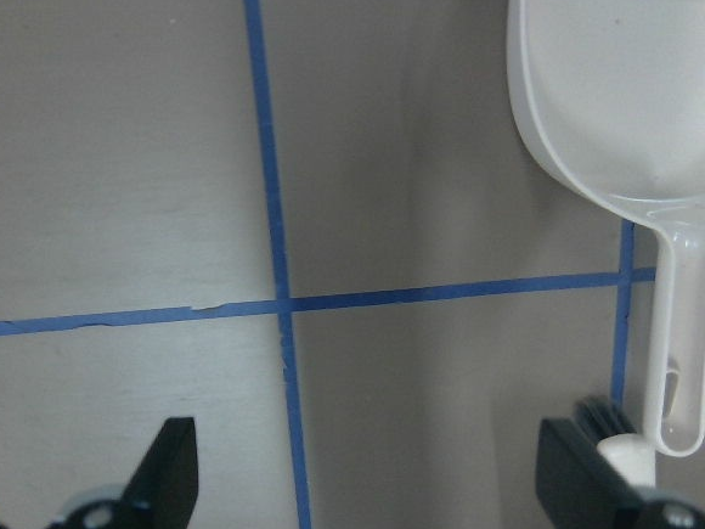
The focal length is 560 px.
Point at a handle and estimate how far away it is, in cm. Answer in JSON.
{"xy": [674, 421], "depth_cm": 39.6}
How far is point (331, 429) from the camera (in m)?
0.409
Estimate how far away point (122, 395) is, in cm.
39.7
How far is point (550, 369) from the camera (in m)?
0.407
